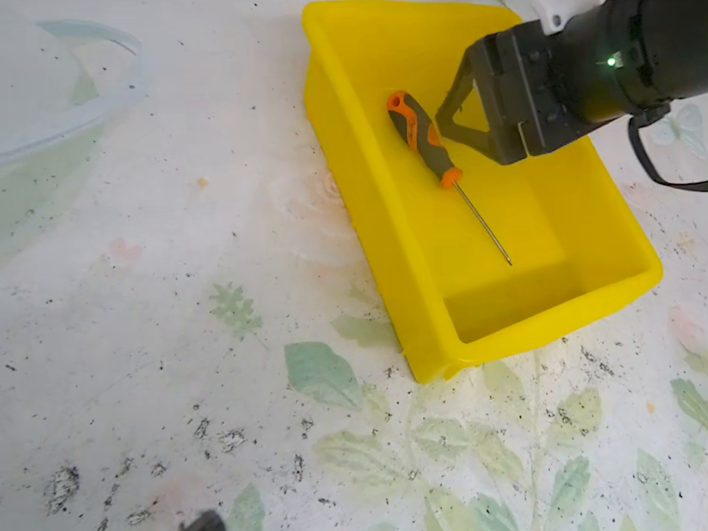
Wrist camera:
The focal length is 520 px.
What is the depth separation between the point at (567, 325) and the point at (518, 381), the farther of the two? Report lengths in millimetres.
Answer:
60
What is the depth separation between the point at (565, 31) and the point at (273, 266), the farther of the two? Report lengths in millimetres.
Answer:
83
What is the depth separation between the point at (529, 78) and the point at (374, 254), the farther of the two? Report lengths in millimetres.
Answer:
76
Checking: how far is the point at (369, 170) from my camera right now? Report lengths in millimetres.
Answer:
304
